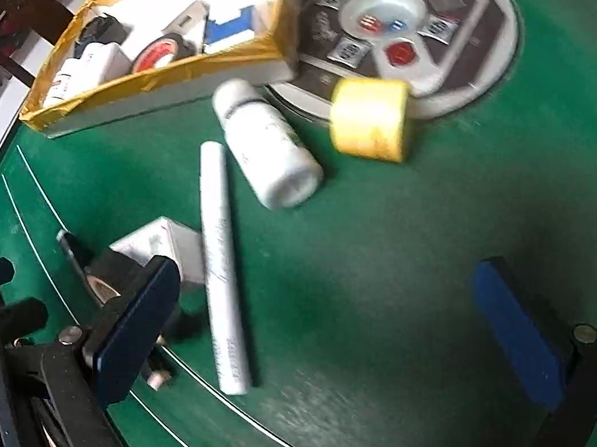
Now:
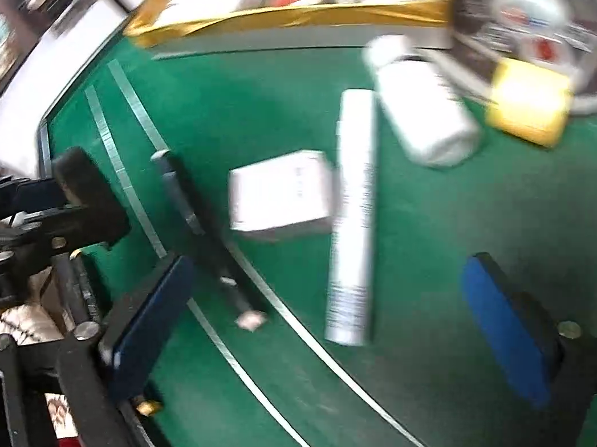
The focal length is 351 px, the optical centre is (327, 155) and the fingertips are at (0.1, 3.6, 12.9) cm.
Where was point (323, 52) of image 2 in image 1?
[185, 107]
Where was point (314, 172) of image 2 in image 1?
[166, 240]
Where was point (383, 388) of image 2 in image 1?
[287, 428]
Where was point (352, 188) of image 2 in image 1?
[212, 244]
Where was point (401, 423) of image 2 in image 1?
out of view
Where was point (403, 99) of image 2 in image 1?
[244, 146]
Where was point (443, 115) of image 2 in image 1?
[277, 156]
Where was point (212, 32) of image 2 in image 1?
[88, 107]
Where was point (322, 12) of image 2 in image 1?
[167, 72]
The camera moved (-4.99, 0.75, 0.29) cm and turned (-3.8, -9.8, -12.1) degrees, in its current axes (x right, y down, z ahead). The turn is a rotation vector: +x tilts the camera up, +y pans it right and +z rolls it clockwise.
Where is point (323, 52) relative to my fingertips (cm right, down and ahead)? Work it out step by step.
Match in image 1: (185, 107)
Lens distortion: too large to triangulate
Depth by eye: about 25.2 cm
Right of the camera: about -0.3 cm
Down from the camera: about -7.7 cm
From the fingertips = (right, down, depth) - fingertips = (-0.3, -7.7, 25.2) - (0.1, 3.6, 12.9) = (-0.4, -11.3, 12.3) cm
If I closed now, would that point be between the fingertips? no
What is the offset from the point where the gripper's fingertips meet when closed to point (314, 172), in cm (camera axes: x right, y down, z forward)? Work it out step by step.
Match in image 1: (166, 240)
Lens distortion: too large to triangulate
Depth by eye: about 16.7 cm
Right of the camera = (x - centre x) * depth / focal length = (314 - 327) * 16.7 / 351 = -0.6 cm
Down from the camera = (y - centre y) * depth / focal length = (172 - 155) * 16.7 / 351 = 0.8 cm
From the fingertips = (right, down, depth) - fingertips = (-0.6, 0.8, 16.7) - (0.1, 3.6, 12.9) = (-0.7, -2.8, 3.8) cm
If I closed now, would that point be between the fingertips? no
